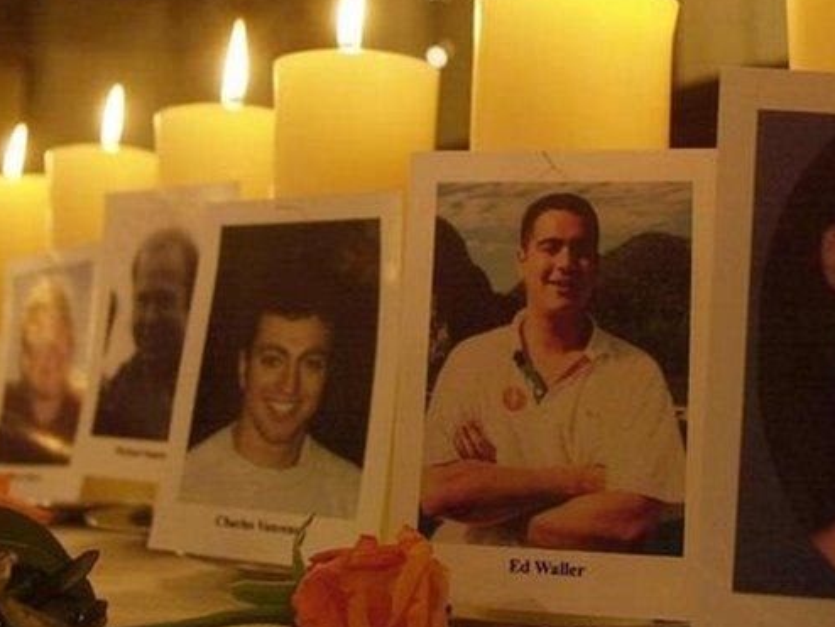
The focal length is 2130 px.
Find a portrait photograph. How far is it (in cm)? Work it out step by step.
Location: (553, 362)
Edges: (556, 156), (563, 609)
Span in pixels = sqrt((563 - 556)^2 + (609 - 156)^2) = 453 px
Real span: about 13.8 cm
Depth = focal length * real span / span in pixels = 2130 * 13.8 / 453 = 64.9 cm
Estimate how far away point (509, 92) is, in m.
0.693
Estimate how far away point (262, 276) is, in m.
0.748
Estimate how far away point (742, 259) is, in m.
0.578
